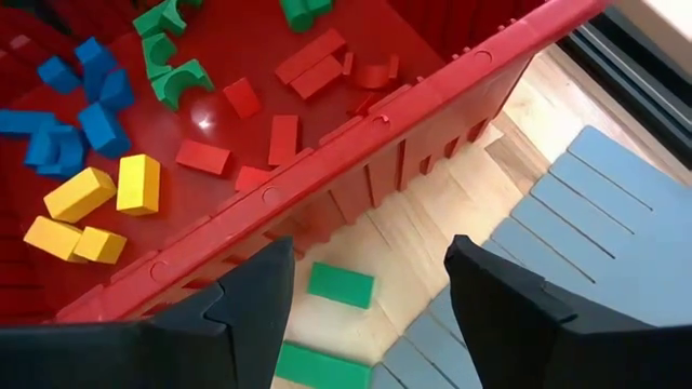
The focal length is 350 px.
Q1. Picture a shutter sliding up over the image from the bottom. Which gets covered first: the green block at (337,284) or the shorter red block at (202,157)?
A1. The green block

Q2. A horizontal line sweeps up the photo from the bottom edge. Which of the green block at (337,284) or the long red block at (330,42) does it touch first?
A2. The green block

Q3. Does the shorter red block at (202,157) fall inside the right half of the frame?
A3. No

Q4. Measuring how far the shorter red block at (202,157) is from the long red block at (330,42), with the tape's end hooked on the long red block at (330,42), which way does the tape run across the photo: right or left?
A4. Left

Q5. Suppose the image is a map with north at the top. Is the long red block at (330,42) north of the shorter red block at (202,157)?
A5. Yes

